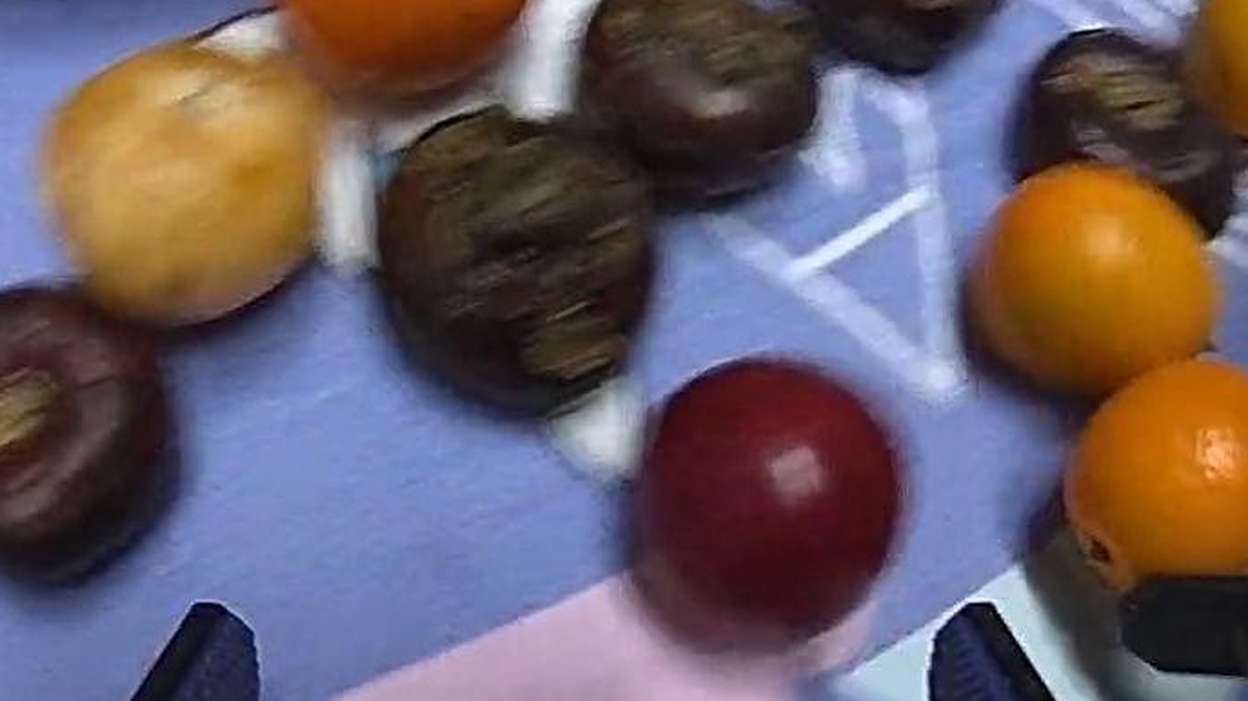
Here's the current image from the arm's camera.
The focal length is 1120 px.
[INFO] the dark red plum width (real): 3 cm.
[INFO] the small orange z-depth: 13 cm.
